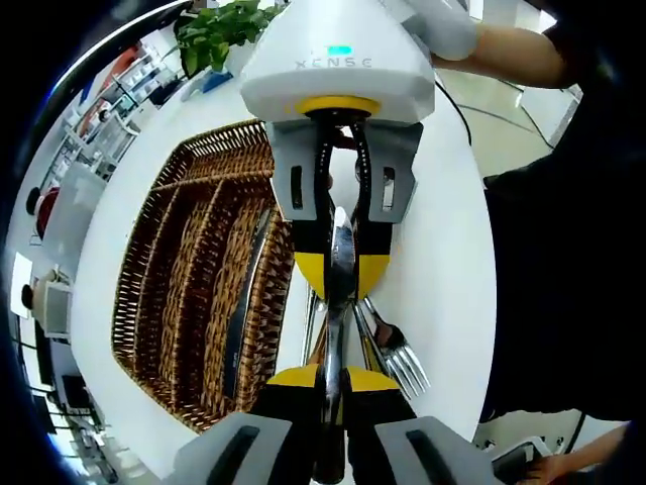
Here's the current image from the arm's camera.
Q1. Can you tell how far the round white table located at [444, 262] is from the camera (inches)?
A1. It's roughly 7.2 in from the lens.

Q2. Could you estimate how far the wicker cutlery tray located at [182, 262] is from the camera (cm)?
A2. Maybe 21.9 cm.

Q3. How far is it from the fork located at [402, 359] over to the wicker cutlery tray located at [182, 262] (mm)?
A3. They're about 268 mm apart.

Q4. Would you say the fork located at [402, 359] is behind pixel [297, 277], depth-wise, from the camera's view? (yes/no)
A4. No.

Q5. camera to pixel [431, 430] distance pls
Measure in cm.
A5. 4.5 cm.

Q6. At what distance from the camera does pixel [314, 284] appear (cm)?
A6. Estimated at 15.7 cm.

